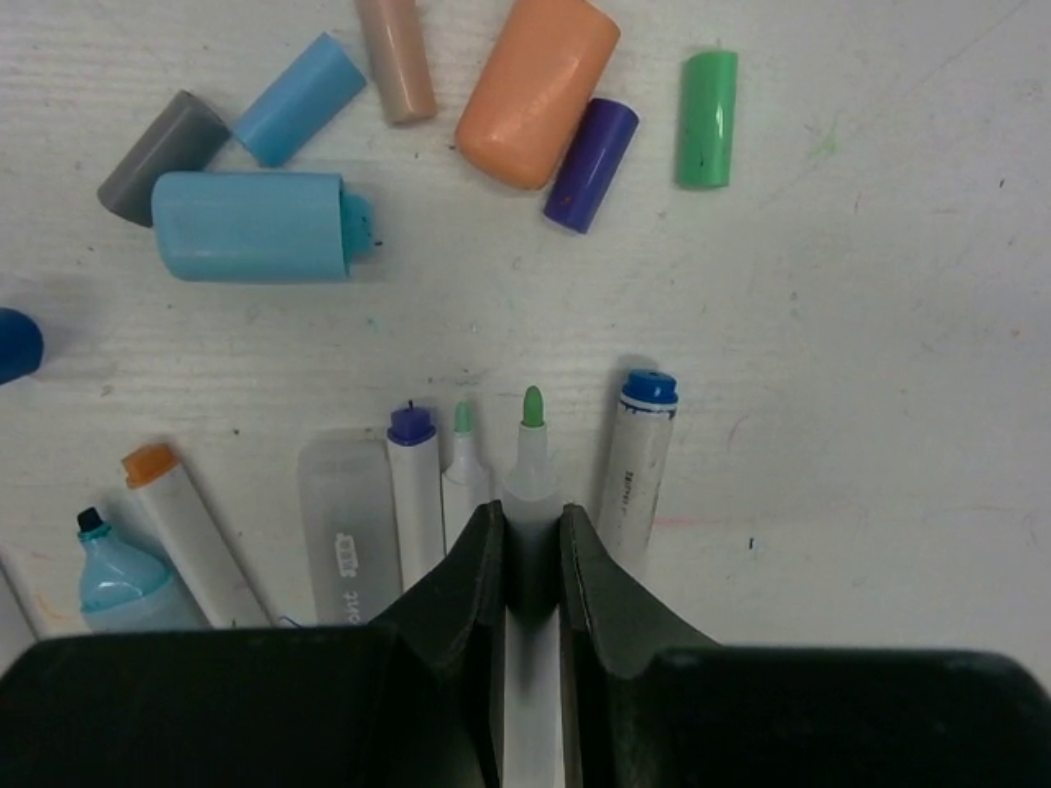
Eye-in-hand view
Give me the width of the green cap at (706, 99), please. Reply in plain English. The span of the green cap at (706, 99) from edge to edge is 13 mm.
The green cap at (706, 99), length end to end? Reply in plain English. Along its longest axis, the green cap at (706, 99) measures 30 mm.
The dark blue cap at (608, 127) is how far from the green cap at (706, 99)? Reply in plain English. The distance from the green cap at (706, 99) to the dark blue cap at (608, 127) is 25 mm.
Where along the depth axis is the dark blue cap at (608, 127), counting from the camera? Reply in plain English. In this image, the depth of the dark blue cap at (608, 127) is roughly 148 mm.
